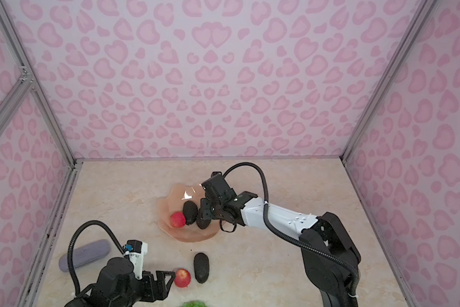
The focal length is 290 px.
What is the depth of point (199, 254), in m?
0.919
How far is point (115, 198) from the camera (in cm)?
111.4
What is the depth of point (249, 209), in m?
0.672
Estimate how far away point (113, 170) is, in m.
1.211
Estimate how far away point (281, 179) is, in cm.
116.7
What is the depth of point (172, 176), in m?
1.183
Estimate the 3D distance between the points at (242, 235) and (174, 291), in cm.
30.2
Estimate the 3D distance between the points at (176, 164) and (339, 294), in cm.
81.9
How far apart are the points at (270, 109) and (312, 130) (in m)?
0.214
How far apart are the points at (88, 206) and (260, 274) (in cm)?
66.5
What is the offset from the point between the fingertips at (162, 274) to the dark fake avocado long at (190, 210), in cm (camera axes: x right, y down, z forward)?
7.5, -15.2, 24.4
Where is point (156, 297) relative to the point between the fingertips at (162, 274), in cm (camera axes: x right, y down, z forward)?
-0.3, 2.2, -10.4
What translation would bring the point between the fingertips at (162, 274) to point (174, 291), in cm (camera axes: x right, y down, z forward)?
2.7, 8.3, 9.6
